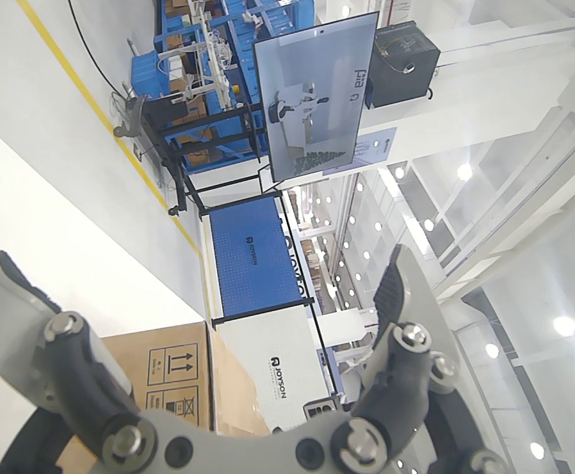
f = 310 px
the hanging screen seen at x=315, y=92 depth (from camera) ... 2389 mm
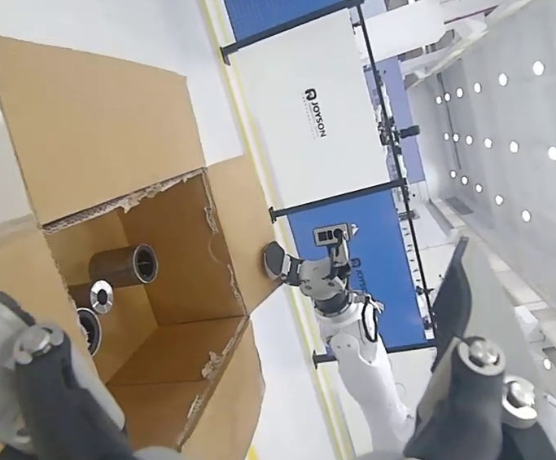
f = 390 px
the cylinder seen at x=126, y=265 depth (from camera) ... 474 mm
